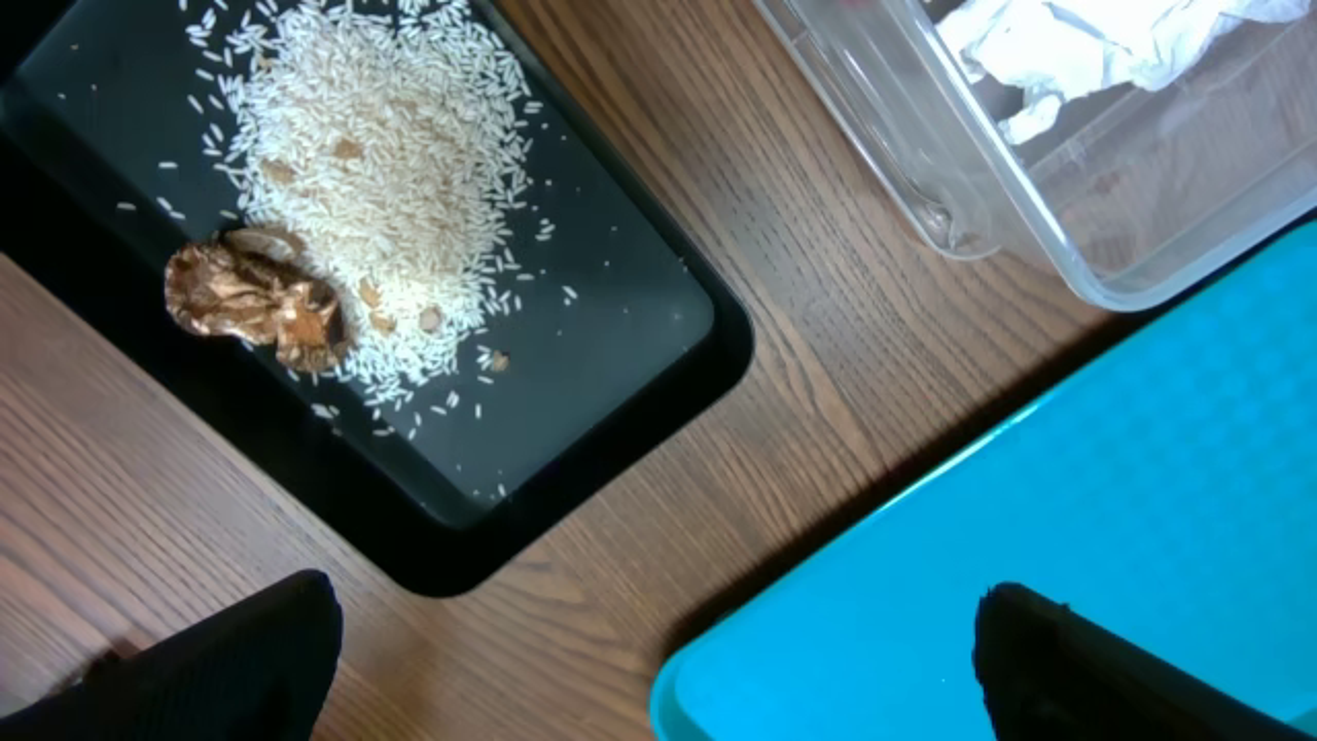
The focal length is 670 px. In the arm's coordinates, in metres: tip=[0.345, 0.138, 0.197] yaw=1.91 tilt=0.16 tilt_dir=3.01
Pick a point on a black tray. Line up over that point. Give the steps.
Black tray: pixel (628, 359)
Going straight down, the gripper lands at: (627, 305)
Offset right in the image ≈ 0.000 m
Offset up in the image ≈ -0.023 m
Image right, in the arm's axes = (cos(yaw), sin(yaw)) = (cos(1.91), sin(1.91)) = (-0.333, 0.943)
Image up, in the arm's axes = (-sin(yaw), cos(yaw)) = (-0.943, -0.333)
Move = offset right × image right + offset up × image up = 0.000 × (-0.333, 0.943) + (-0.023) × (-0.943, -0.333) = (0.022, 0.008) m
New position = tip + move = (0.345, 0.138) + (0.022, 0.008) = (0.367, 0.146) m
Length of the move = √(0.022² + 0.008²) = 0.023 m
Lined up before moving (within 0.02 m)? 0.023 ≥ 0.02, so no
